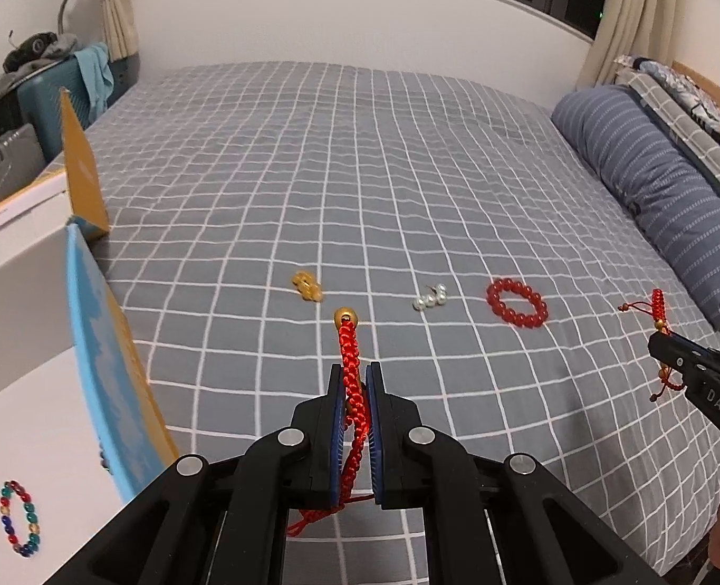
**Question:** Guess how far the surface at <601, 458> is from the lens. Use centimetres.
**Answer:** About 21.6 centimetres from the camera.

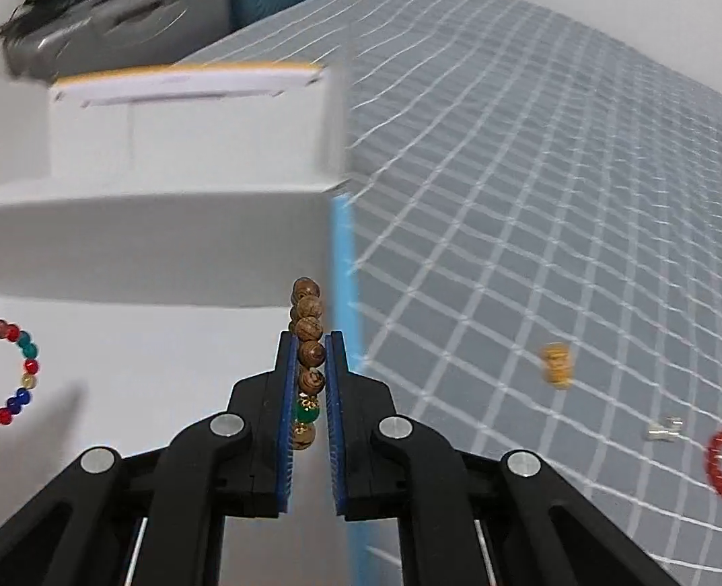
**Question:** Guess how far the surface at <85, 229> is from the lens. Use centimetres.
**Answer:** About 22.6 centimetres from the camera.

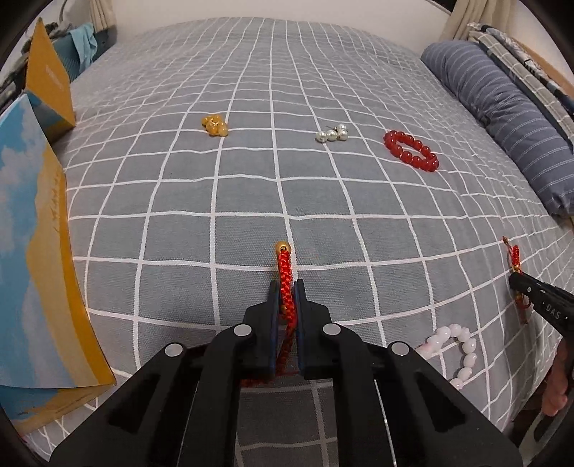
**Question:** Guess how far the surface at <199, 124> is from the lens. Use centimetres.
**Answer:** About 20.1 centimetres from the camera.

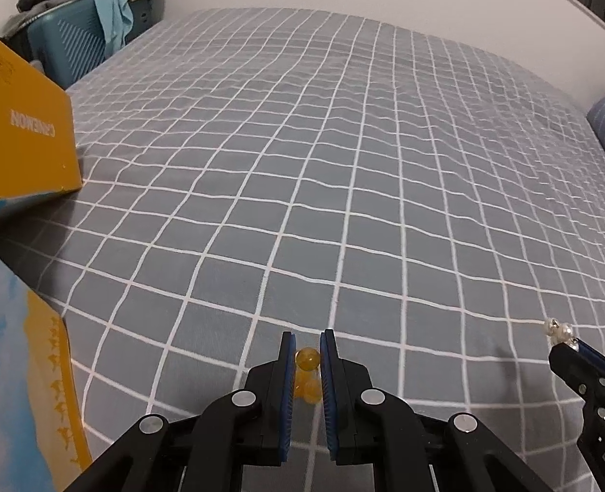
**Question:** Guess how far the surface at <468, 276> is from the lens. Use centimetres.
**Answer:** About 22.4 centimetres from the camera.

